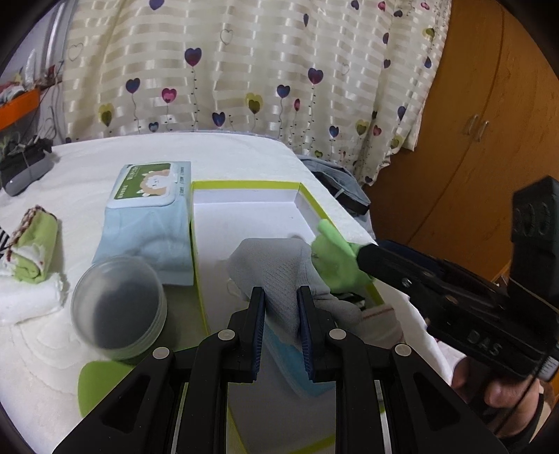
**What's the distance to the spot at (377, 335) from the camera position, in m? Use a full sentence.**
The depth of the spot at (377, 335) is 0.135 m.

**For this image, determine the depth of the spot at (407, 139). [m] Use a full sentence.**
The spot at (407, 139) is at a depth of 0.757 m.

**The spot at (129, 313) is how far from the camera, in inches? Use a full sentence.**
The spot at (129, 313) sits 4.1 in from the camera.

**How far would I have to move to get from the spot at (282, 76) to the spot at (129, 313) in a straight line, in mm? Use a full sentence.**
The vector from the spot at (282, 76) to the spot at (129, 313) has a length of 712 mm.

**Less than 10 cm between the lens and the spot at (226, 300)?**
No.

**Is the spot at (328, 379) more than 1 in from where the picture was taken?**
Yes.

